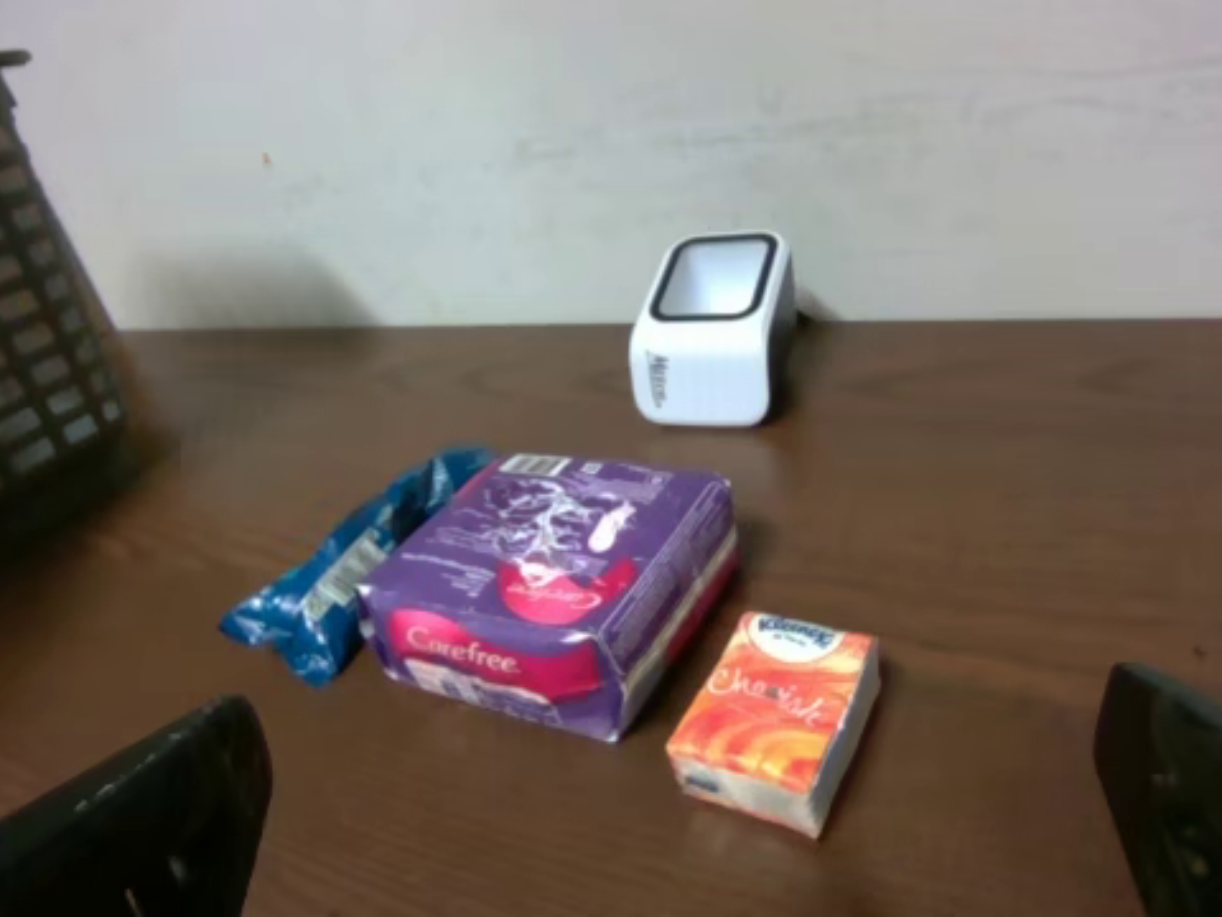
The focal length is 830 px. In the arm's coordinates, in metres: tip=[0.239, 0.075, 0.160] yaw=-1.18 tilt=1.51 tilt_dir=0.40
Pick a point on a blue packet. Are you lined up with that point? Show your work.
Blue packet: at (299, 615)
Spot straight below the gripper: below the image
Offset right in the image ≈ -0.190 m
Offset up in the image ≈ 0.221 m
Image right, in the arm's axes = (cos(yaw), sin(yaw)) = (cos(-1.18), sin(-1.18)) = (0.381, -0.925)
Image up, in the arm's axes = (-sin(yaw), cos(yaw)) = (0.925, 0.381)
Move = offset right × image right + offset up × image up = -0.190 × (0.381, -0.925) + 0.221 × (0.925, 0.381) = (0.132, 0.260) m
New position = tip + move = (0.239, 0.075) + (0.132, 0.260) = (0.371, 0.335) m
Length of the move = √(0.132² + 0.260²) = 0.292 m
Lined up (within 0.02 m)? 0.292 ≥ 0.02, so no
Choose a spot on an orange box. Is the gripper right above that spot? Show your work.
Orange box: at (762, 742)
Spot straight below the gripper: below the image
Offset right in the image ≈ 0.007 m
Offset up in the image ≈ 0.127 m
Image right, in the arm's axes = (cos(yaw), sin(yaw)) = (cos(-1.18), sin(-1.18)) = (0.381, -0.925)
Image up, in the arm's axes = (-sin(yaw), cos(yaw)) = (0.925, 0.381)
Move = offset right × image right + offset up × image up = 0.007 × (0.381, -0.925) + 0.127 × (0.925, 0.381) = (0.120, 0.042) m
New position = tip + move = (0.239, 0.075) + (0.120, 0.042) = (0.359, 0.117) m
Length of the move = √(0.120² + 0.042²) = 0.127 m
Lined up (within 0.02 m)? 0.127 ≥ 0.02, so no
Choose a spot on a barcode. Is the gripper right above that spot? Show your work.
Barcode: at (548, 467)
Spot straight below the gripper: below the image
Offset right in the image ≈ -0.076 m
Offset up in the image ≈ 0.272 m
Image right, in the arm's axes = (cos(yaw), sin(yaw)) = (cos(-1.18), sin(-1.18)) = (0.381, -0.925)
Image up, in the arm's axes = (-sin(yaw), cos(yaw)) = (0.925, 0.381)
Move = offset right × image right + offset up × image up = -0.076 × (0.381, -0.925) + 0.272 × (0.925, 0.381) = (0.223, 0.174) m
New position = tip + move = (0.239, 0.075) + (0.223, 0.174) = (0.462, 0.249) m
Length of the move = √(0.223² + 0.174²) = 0.283 m
Lined up (within 0.02 m)? 0.283 ≥ 0.02, so no
